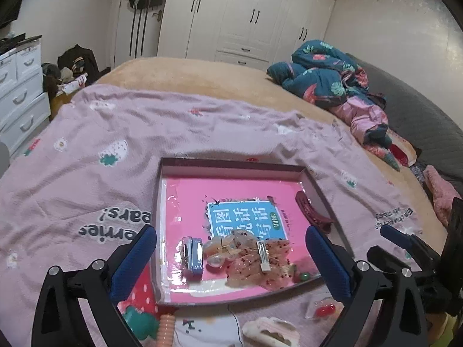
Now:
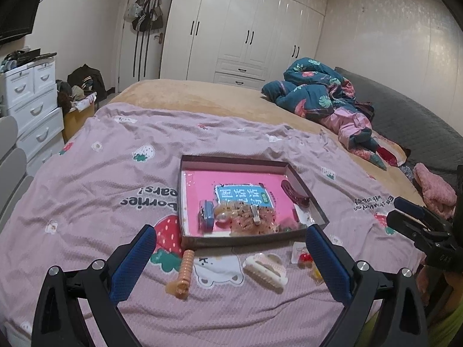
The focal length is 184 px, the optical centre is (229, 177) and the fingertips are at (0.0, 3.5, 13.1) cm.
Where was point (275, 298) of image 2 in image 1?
out of view
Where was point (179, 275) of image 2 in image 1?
out of view
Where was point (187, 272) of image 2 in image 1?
out of view
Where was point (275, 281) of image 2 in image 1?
out of view
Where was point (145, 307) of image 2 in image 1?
out of view
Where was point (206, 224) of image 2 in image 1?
[192, 273]
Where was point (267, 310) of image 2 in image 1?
out of view
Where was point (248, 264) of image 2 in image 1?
[251, 335]
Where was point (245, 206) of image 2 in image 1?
[248, 241]
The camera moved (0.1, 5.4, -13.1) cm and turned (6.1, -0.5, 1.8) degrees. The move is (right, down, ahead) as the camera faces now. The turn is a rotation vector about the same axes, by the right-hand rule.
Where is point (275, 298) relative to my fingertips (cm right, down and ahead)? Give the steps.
Match in image 1: out of view, so can't triangulate
Estimated depth ≈ 23.0 cm
Right of the camera ≈ 7.0 cm
Down from the camera ≈ 18.7 cm
From the fingertips = (right, down, depth) - fingertips = (7.0, 18.7, 23.0) - (0.0, 3.5, 13.1) = (7.0, 15.2, 9.9) cm
Between the fingers? no
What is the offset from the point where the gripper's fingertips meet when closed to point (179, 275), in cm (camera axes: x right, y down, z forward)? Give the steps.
Match in image 1: out of view, so can't triangulate
Estimated depth ≈ 22.3 cm
Right of the camera ≈ -7.0 cm
Down from the camera ≈ 13.8 cm
From the fingertips = (right, down, depth) - fingertips = (-7.0, 13.8, 22.3) - (0.0, 3.5, 13.1) = (-7.0, 10.3, 9.2) cm
Between the fingers? no
